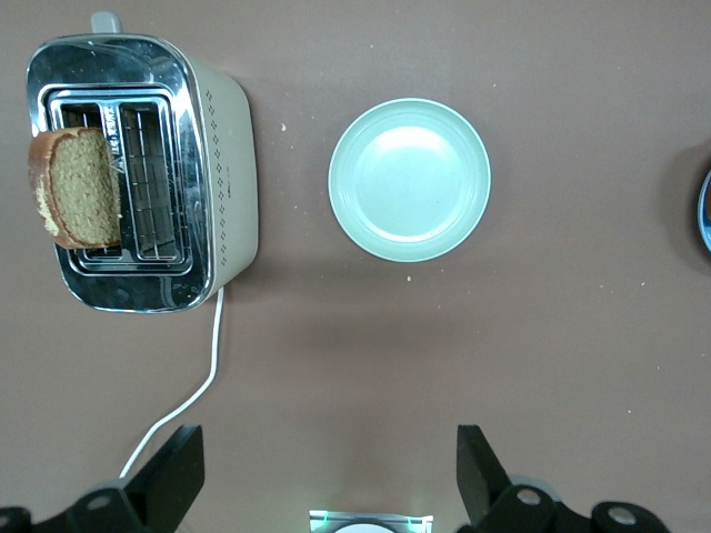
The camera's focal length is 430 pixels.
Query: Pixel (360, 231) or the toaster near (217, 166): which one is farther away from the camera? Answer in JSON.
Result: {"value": "pixel (360, 231)"}
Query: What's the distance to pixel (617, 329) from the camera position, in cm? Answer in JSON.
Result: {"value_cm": 58.7}
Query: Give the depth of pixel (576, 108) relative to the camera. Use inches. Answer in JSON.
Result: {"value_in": 20.5}
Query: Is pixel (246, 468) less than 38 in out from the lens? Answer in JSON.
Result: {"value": true}
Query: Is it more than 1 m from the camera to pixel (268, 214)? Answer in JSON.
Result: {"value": false}
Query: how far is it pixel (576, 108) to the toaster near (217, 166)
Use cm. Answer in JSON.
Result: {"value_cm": 42.6}
